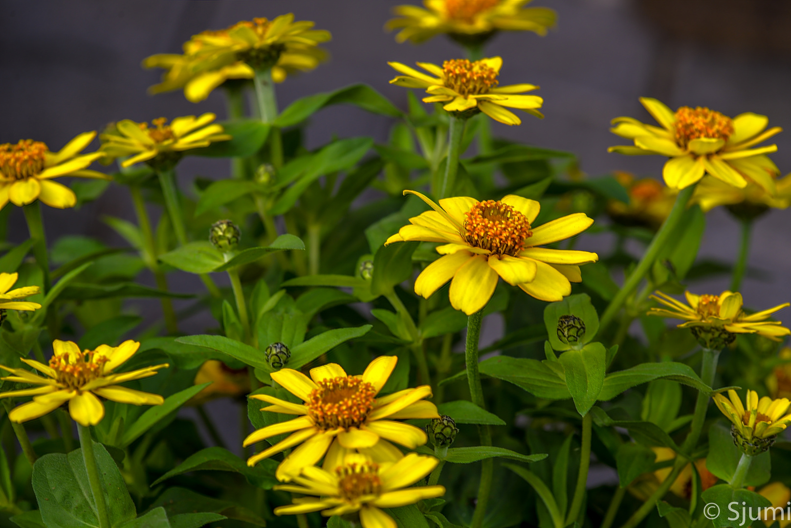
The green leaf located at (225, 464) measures 1.5 cm across.
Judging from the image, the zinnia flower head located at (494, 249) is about 3.9 cm long.
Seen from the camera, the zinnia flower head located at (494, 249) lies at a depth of 20.5 cm.
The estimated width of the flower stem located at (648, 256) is 0.3 cm.
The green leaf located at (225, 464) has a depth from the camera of 22.6 cm.
